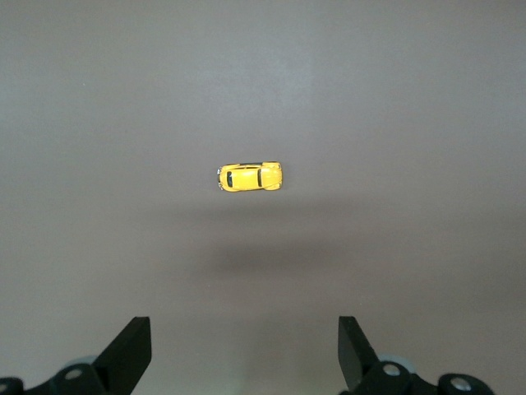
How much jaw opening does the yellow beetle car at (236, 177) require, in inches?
Somewhere near 2 inches.
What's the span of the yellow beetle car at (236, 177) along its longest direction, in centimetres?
Approximately 11 centimetres.
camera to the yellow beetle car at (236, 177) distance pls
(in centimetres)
Maybe 53 centimetres.
